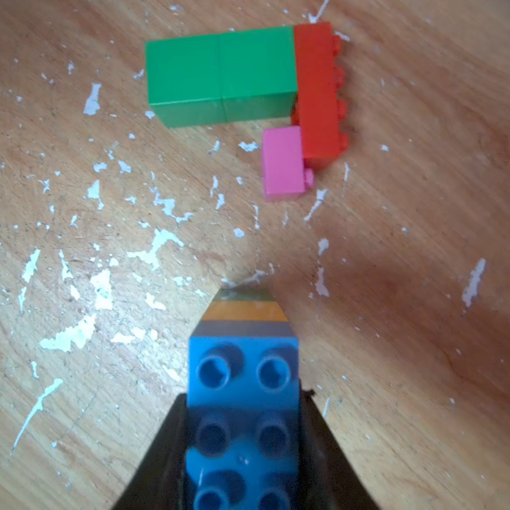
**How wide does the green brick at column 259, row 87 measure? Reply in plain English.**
That'd be about 3.9 centimeters.

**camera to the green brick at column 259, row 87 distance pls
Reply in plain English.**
Estimated at 15.1 centimeters.

